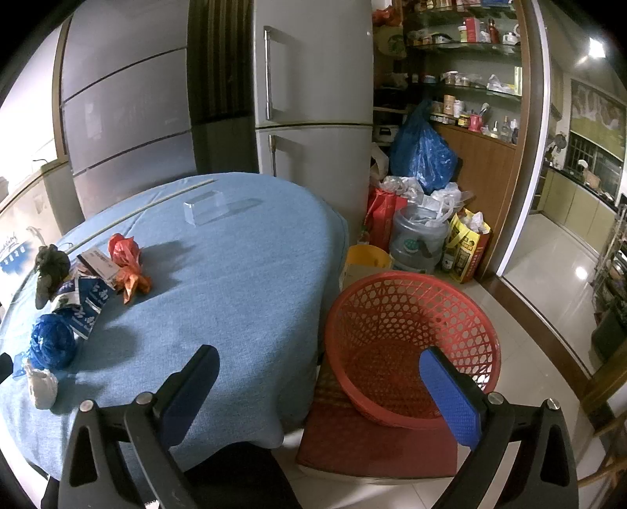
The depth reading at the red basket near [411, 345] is 39.4 cm.
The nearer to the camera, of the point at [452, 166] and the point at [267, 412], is the point at [267, 412].
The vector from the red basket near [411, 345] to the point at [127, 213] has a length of 75.1 cm.
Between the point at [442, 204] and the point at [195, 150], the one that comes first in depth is the point at [195, 150].
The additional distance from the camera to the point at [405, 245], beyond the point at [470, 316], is 68.5 cm.
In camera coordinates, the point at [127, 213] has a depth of 49.2 cm.
